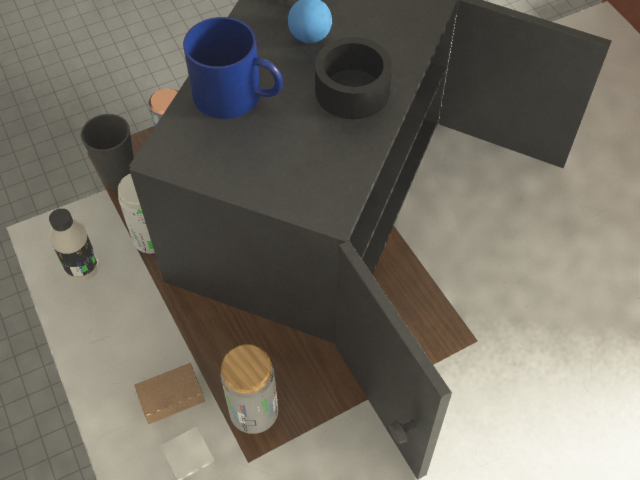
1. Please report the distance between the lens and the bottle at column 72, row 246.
Depth: 121 cm.
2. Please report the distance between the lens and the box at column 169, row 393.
Depth: 115 cm.
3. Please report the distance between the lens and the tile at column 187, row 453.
Depth: 113 cm.
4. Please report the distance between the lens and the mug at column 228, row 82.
Depth: 105 cm.
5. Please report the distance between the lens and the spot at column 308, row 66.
Depth: 115 cm.
